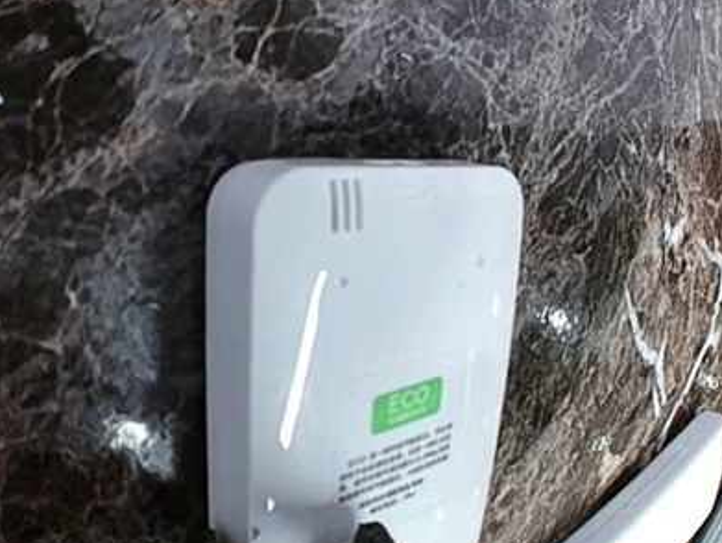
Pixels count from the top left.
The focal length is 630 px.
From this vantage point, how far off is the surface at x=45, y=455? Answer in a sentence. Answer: The estimated depth of the surface at x=45, y=455 from the camera is 0.081m.
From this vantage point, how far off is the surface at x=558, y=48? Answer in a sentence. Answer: The estimated depth of the surface at x=558, y=48 from the camera is 0.138m.
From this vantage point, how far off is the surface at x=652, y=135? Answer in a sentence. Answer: The estimated depth of the surface at x=652, y=135 from the camera is 0.175m.
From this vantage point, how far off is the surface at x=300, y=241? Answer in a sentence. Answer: The estimated depth of the surface at x=300, y=241 from the camera is 0.081m.
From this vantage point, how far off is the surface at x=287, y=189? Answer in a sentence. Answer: The estimated depth of the surface at x=287, y=189 from the camera is 0.078m.
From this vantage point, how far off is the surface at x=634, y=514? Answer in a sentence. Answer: The estimated depth of the surface at x=634, y=514 from the camera is 0.188m.
